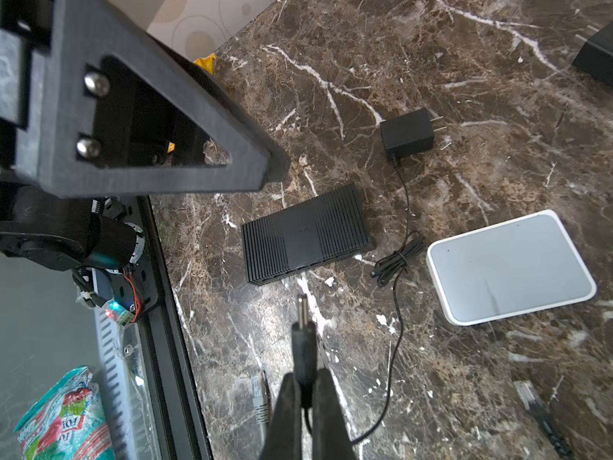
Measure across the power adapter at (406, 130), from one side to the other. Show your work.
True size ~ 4.0 cm
Opposite edges: (402, 115), (414, 153)
Apparent size = sqrt((414 - 402)**2 + (153 - 115)**2) = 40 px
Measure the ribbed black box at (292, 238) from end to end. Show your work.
True size ~ 13.6 cm
Opposite edges: (244, 255), (363, 215)
Apparent size = sqrt((363 - 244)**2 + (255 - 215)**2) = 126 px
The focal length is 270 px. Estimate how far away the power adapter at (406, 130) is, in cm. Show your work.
Depth = focal length * true size / apparent size = 270 * 4.0 / 40 = 27.0 cm
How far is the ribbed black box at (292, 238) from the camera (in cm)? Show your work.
Depth = focal length * true size / apparent size = 270 * 13.6 / 126 = 29.1 cm
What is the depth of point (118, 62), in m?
0.094
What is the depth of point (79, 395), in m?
0.314
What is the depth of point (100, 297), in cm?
35.5
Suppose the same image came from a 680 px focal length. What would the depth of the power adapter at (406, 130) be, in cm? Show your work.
Depth = focal length * true size / apparent size = 680 * 4.0 / 40 = 68.0 cm
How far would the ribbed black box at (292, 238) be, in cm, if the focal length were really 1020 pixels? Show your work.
Depth = focal length * true size / apparent size = 1020 * 13.6 / 126 = 110.1 cm
